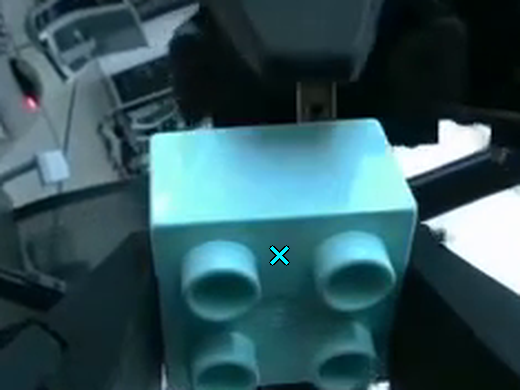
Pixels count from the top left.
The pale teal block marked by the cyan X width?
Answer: 1.2 inches.
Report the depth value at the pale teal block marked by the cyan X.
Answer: 3.2 inches.
